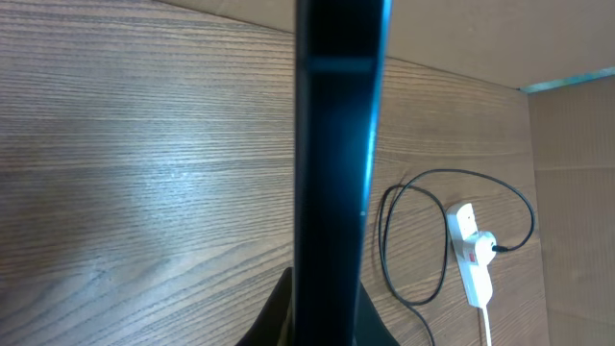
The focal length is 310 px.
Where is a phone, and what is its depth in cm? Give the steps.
Location: (335, 164)
Edge pixels: (295, 171), (371, 173)
Apparent span = √((371 - 295)² + (173 - 171)²) = 76 px
Real span ≈ 1.2 cm
Distance = focal length × real span / apparent span = 310 × 1.2 / 76 = 4.9 cm
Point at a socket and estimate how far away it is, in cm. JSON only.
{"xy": [472, 255], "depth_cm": 55.5}
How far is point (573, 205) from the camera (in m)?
0.781
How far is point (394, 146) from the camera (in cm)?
50.7
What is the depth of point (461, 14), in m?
0.400
